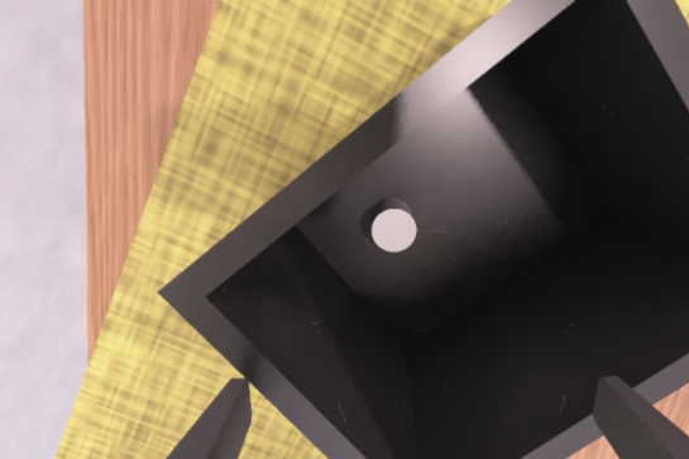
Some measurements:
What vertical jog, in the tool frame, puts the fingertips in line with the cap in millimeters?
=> 24 mm up.
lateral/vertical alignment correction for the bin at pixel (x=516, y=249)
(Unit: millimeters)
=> The move is 50 mm right and 6 mm up.
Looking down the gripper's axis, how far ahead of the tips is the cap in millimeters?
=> 67 mm.
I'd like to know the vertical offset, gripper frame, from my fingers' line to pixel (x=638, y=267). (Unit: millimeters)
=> Nudge it 16 mm up.
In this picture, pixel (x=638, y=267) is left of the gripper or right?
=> I'm going with right.
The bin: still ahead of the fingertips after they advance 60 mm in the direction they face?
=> Yep
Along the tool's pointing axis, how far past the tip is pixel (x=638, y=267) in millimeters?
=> About 41 mm.
